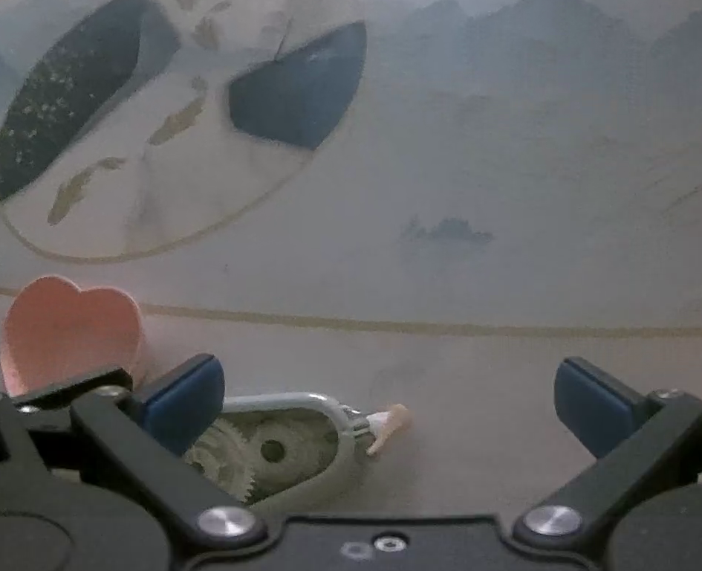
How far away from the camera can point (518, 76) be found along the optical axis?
9.38 inches

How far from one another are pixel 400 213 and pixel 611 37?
5.98 inches

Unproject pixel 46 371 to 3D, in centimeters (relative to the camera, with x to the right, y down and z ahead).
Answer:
(-11.1, 3.3, 17.8)

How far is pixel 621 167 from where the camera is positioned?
0.208 m

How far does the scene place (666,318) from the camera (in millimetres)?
178

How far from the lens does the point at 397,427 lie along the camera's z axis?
0.586 ft

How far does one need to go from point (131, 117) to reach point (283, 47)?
0.293 ft

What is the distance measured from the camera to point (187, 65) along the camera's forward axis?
27.9 centimetres

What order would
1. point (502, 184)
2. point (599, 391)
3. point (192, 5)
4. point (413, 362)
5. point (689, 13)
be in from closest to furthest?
1. point (599, 391)
2. point (413, 362)
3. point (502, 184)
4. point (689, 13)
5. point (192, 5)

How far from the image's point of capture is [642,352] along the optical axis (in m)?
0.175

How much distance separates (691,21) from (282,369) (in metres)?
0.280

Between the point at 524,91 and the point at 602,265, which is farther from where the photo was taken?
the point at 524,91

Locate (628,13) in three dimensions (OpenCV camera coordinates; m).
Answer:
(0.151, -0.148, 0.249)

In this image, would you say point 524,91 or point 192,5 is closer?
point 524,91

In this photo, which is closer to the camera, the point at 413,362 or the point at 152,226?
the point at 413,362

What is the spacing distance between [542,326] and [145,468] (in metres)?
0.151

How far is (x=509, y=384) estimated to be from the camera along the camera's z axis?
0.179 metres

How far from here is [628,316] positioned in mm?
182

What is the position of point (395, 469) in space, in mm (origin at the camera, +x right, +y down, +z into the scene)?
(14, 60, 174)

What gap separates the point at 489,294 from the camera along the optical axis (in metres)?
0.195

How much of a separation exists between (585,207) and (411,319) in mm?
83

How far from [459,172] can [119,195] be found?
157mm

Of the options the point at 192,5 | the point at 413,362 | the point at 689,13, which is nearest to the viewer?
the point at 413,362
